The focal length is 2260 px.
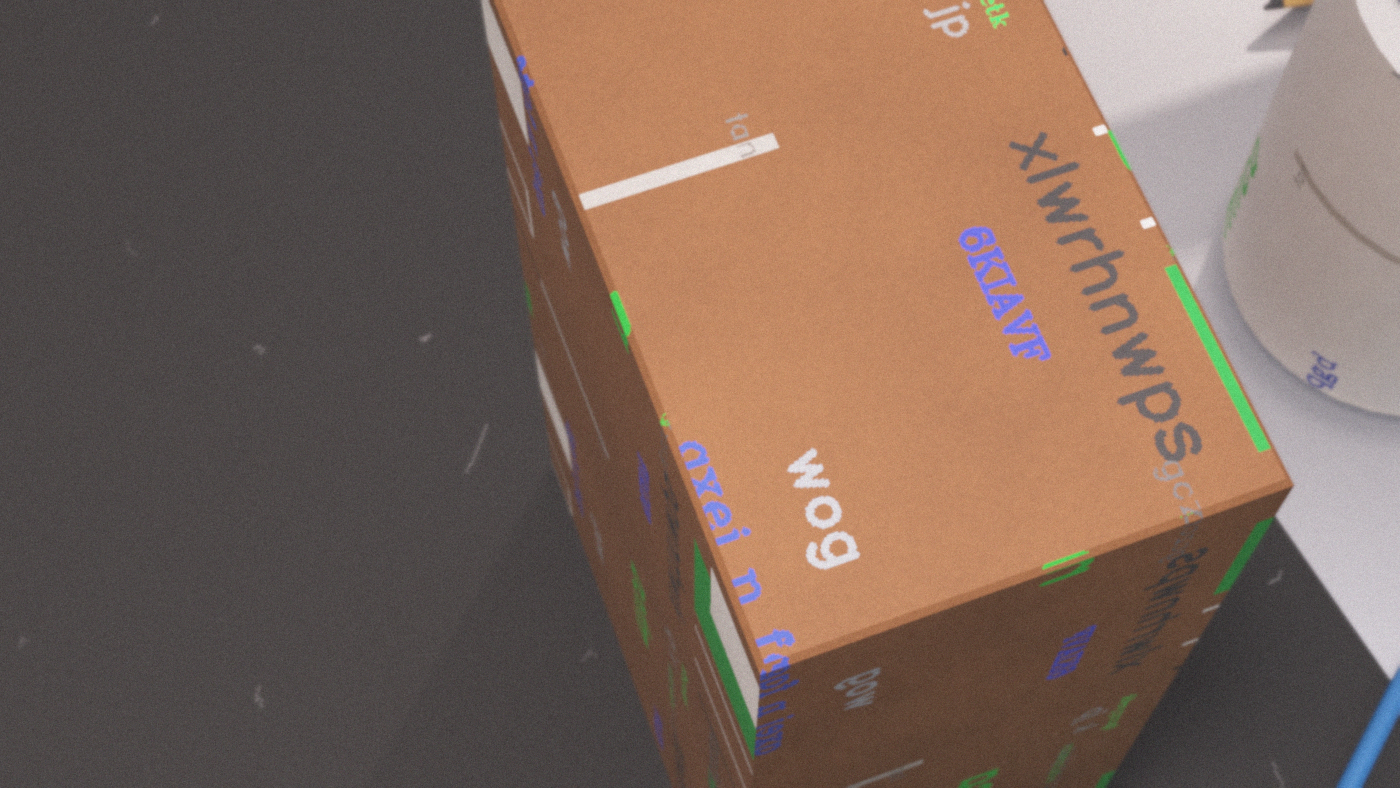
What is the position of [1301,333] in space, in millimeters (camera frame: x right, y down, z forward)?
(111, -11, 415)

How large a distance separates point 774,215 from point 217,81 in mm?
231

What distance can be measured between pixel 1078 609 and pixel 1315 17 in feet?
0.502

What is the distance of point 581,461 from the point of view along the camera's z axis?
36.5cm

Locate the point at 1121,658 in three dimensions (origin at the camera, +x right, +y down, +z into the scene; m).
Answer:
(0.054, 0.034, 0.292)

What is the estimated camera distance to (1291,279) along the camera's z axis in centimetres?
40.7

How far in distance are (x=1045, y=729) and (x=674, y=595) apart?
57mm

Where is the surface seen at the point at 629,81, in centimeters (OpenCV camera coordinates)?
(-0.8, -3.7, 27.0)

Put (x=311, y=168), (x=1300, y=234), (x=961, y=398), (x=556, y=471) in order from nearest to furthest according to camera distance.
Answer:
(x=961, y=398), (x=1300, y=234), (x=556, y=471), (x=311, y=168)

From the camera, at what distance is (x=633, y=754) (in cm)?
40.3

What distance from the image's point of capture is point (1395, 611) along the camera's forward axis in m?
0.414

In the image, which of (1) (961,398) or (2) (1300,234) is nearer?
(1) (961,398)

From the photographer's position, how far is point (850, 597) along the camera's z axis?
24.3 cm

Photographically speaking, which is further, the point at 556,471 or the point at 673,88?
the point at 556,471

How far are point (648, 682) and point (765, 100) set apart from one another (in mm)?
138

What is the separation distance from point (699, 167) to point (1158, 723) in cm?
18.4

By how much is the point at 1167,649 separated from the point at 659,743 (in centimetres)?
12.4

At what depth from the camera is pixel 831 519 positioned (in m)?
0.247

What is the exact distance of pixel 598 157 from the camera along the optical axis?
0.266 m

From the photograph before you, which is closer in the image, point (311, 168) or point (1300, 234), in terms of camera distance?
point (1300, 234)

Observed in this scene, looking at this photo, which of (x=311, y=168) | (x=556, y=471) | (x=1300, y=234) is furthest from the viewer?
(x=311, y=168)

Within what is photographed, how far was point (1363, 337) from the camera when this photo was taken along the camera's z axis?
1.323 ft

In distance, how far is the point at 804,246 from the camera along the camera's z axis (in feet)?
0.855
